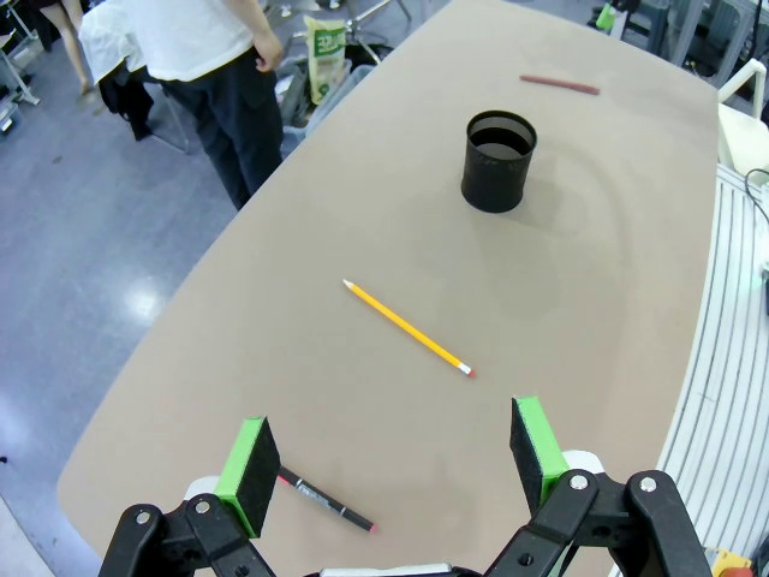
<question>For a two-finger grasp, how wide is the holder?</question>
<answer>Probably around 7.4 cm.</answer>
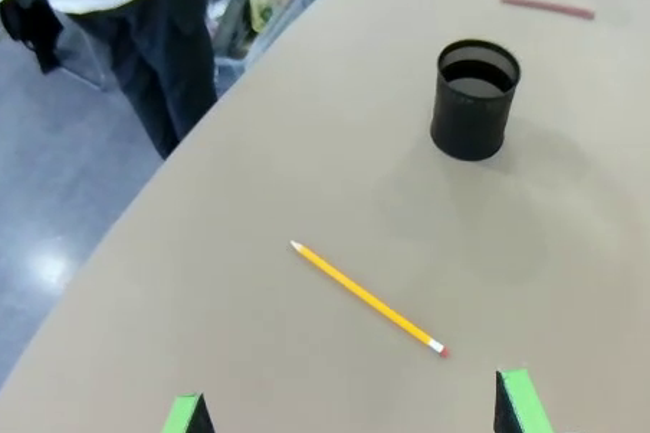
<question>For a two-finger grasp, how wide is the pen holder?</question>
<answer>Probably around 7.4 cm.</answer>
